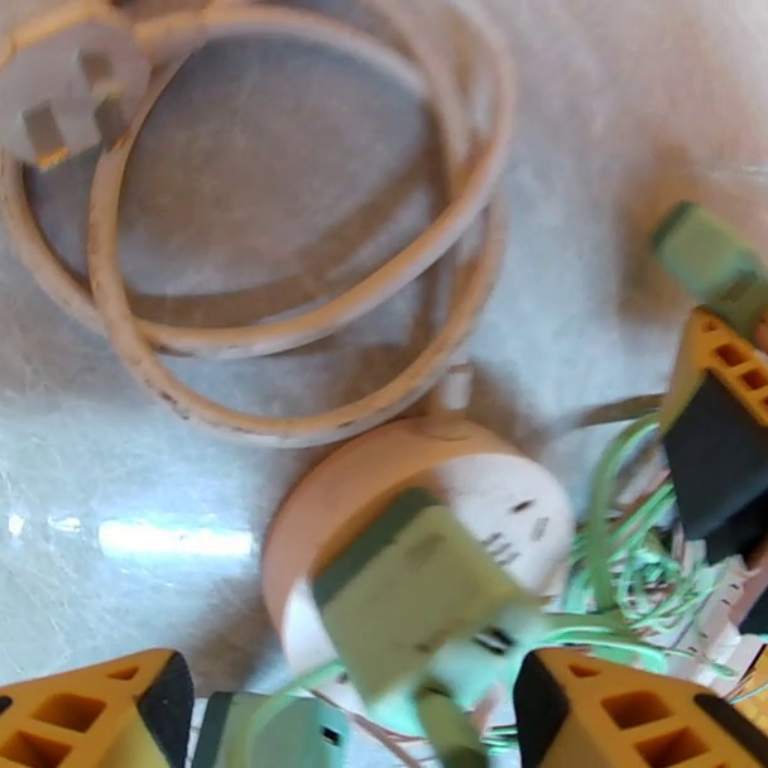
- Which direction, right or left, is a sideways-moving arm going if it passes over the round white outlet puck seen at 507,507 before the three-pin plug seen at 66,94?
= left
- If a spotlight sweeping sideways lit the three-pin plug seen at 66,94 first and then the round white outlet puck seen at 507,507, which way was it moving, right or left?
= right
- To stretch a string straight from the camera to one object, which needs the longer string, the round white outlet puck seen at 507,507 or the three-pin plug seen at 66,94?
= the round white outlet puck
